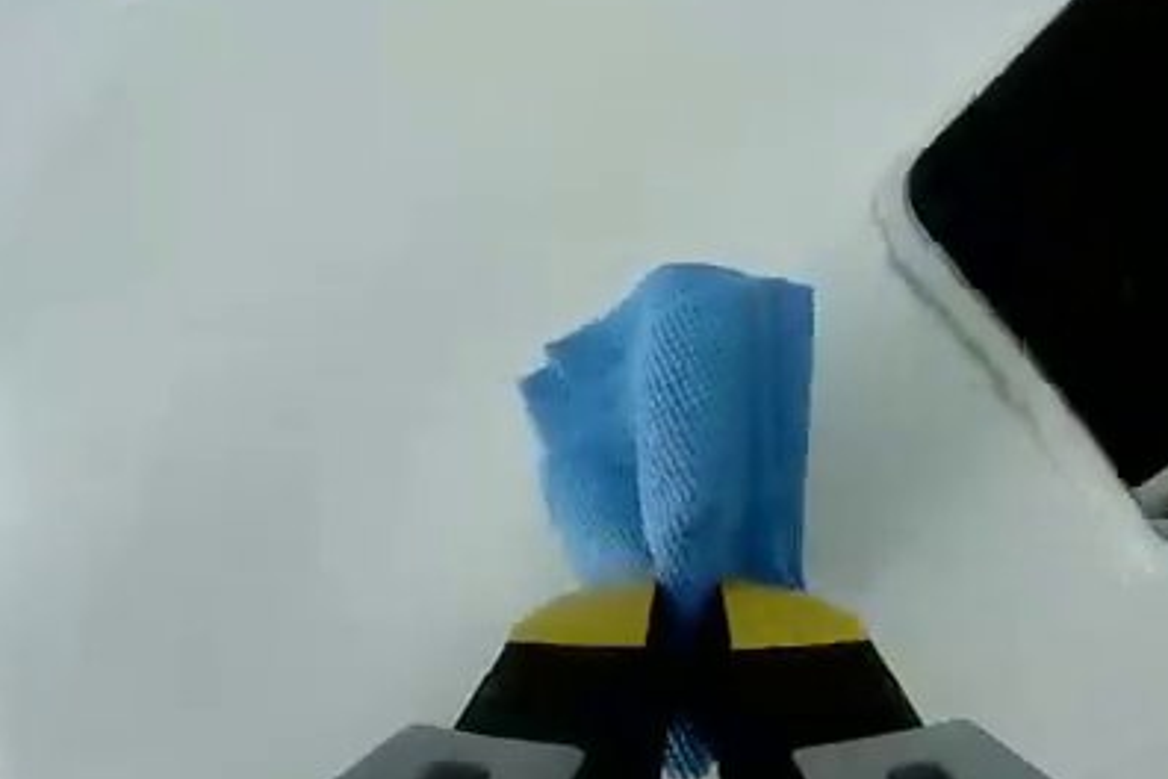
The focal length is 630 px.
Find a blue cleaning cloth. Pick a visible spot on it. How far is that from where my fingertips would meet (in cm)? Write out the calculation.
Where the fingertips would meet: pixel (660, 567), depth: about 12.4 cm
Blue cleaning cloth: pixel (685, 420), depth: about 11.5 cm
Ahead = object depth - fingertip depth = 11.5 - 12.4 = -0.9 cm
Right of the fingertips: about 0.5 cm
Down from the fingertips: about -3.3 cm
Straight-line distance = sqrt(ahead^2 + right^2 + down^2) = sqrt((-0.9)^2 + 0.5^2 + (-3.3)^2) = 3.5 cm
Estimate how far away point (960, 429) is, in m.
0.162
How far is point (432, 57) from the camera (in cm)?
17.9
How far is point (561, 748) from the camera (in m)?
0.064
